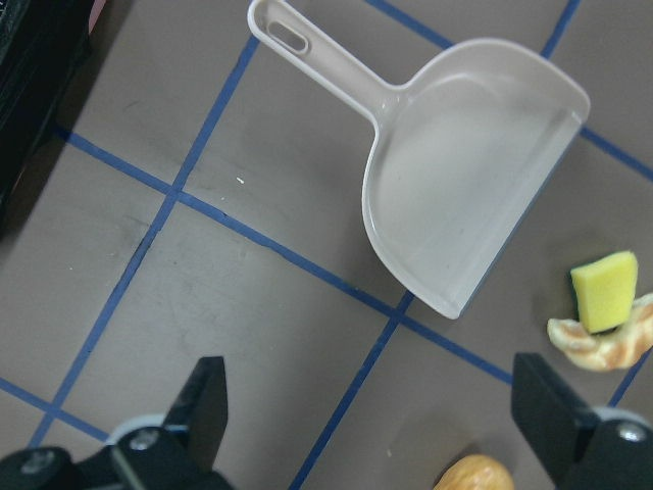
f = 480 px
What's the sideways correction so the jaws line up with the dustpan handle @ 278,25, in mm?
63 mm to the left

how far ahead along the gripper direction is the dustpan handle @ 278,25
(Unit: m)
0.264 m

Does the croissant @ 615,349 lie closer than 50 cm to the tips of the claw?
yes

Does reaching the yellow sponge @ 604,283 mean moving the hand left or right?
right

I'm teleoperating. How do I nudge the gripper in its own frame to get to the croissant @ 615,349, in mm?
248 mm to the right / 119 mm down / 276 mm forward

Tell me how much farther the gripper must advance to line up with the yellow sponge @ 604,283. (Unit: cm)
27.7 cm

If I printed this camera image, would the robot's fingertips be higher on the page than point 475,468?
yes

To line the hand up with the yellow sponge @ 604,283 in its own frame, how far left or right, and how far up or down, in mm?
230 mm to the right / 55 mm down

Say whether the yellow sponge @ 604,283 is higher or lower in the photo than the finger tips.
higher

